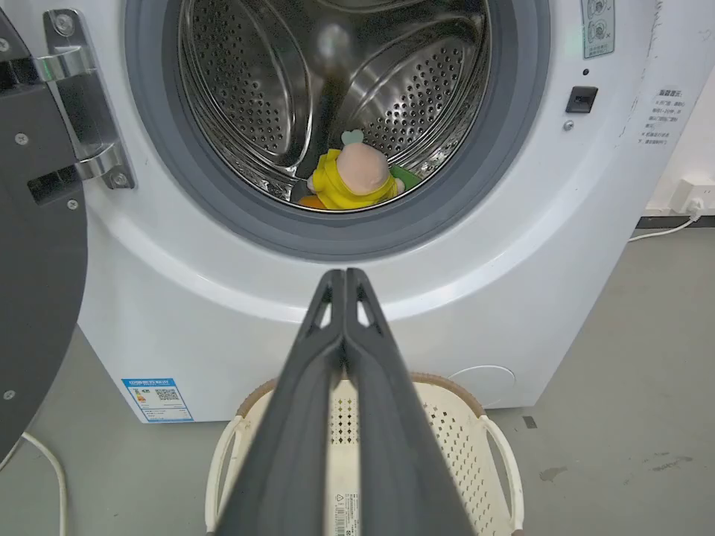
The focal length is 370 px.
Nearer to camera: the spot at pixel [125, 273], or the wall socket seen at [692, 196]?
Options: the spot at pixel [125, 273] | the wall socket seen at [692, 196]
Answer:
the spot at pixel [125, 273]
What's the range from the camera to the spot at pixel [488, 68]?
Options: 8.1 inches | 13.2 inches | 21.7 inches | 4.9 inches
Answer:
13.2 inches
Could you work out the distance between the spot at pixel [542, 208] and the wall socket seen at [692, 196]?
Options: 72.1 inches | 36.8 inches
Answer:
36.8 inches
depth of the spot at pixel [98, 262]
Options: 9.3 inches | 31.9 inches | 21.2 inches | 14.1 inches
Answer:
14.1 inches
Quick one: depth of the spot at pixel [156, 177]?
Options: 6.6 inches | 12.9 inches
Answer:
12.9 inches
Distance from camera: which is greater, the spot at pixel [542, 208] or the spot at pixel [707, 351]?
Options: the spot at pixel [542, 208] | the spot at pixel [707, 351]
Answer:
the spot at pixel [707, 351]
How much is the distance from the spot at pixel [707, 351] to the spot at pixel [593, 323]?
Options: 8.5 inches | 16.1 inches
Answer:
8.5 inches
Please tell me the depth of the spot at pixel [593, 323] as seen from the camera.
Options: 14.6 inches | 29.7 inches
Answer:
29.7 inches
